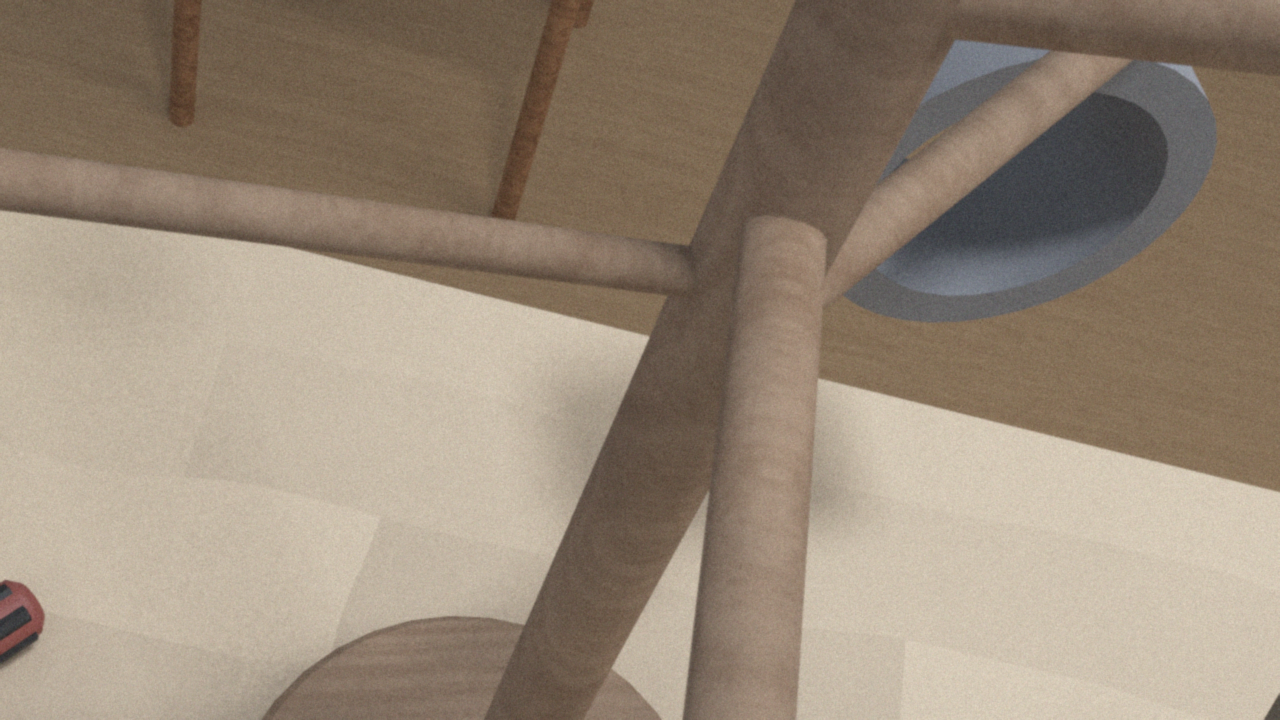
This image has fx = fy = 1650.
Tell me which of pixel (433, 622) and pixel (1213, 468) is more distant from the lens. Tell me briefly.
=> Pixel (1213, 468) sits farther back.
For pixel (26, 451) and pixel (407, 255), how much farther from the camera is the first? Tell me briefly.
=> Pixel (26, 451) is farther by 27.9 cm.
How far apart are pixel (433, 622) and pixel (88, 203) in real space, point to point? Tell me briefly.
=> Close to 30.3 cm.
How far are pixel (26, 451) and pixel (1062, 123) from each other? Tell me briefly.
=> approx 33.5 cm
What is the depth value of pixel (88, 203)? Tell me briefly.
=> Its depth is about 23.0 cm.
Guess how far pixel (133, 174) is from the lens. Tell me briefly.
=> Roughly 23.3 cm from the viewpoint.
